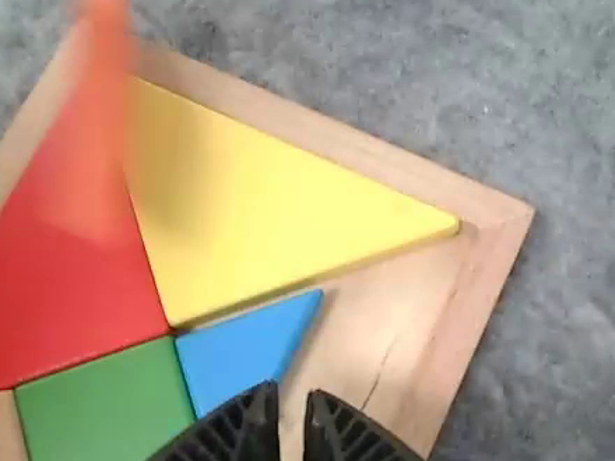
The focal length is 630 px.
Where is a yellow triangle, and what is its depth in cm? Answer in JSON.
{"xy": [256, 208], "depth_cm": 15.2}
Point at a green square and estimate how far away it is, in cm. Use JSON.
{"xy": [102, 418], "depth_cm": 14.4}
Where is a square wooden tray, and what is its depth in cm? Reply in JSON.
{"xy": [491, 257], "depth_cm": 14.7}
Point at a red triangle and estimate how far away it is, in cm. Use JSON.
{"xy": [46, 308], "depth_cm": 15.3}
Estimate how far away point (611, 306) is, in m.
0.15
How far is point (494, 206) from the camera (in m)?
0.15
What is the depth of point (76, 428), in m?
0.14
